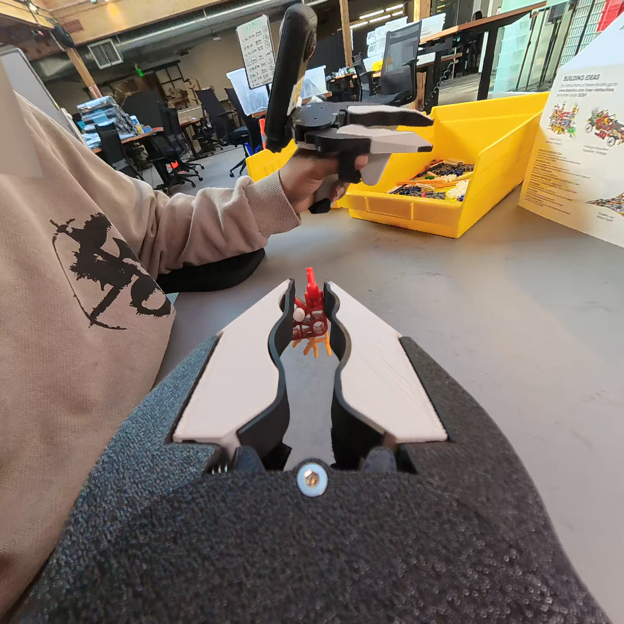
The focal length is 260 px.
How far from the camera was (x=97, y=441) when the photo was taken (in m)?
0.21

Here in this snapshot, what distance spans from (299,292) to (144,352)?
0.598ft

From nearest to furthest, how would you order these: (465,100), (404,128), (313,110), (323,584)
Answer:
(323,584) < (313,110) < (404,128) < (465,100)

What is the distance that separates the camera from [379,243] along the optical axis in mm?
377

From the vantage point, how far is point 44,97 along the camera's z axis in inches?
79.23

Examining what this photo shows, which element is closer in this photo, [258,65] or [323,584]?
[323,584]

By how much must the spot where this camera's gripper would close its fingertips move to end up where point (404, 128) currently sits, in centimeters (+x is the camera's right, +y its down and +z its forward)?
(17.1, -32.7, 33.4)

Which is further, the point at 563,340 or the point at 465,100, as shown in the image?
the point at 465,100

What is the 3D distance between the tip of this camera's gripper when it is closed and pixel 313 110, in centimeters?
27.4

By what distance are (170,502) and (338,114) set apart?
1.217 ft

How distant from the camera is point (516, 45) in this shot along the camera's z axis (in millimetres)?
4011

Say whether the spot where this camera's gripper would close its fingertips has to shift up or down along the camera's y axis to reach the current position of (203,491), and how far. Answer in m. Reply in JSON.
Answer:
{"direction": "down", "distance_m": 0.049}

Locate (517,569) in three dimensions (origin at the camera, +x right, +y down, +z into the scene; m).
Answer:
(0.032, 0.040, 0.041)

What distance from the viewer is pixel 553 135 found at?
300 mm

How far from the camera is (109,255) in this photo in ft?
0.91

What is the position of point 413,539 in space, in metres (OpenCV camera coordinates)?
(0.017, 0.038, 0.044)

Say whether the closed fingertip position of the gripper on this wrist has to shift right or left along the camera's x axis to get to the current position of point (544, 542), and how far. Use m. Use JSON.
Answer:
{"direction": "right", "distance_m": 0.042}

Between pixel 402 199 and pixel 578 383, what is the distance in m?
0.26

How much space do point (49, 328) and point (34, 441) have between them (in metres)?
0.08

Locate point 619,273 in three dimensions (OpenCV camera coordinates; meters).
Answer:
(0.285, -0.035, 0.243)

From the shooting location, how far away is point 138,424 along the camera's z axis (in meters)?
0.07

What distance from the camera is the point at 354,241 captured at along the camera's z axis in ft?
1.30

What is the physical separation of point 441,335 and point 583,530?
13.9cm

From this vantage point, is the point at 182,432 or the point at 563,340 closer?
the point at 182,432

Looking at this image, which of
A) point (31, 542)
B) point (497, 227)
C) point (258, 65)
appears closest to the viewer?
point (31, 542)

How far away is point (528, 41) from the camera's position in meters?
3.88

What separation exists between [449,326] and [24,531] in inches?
13.48
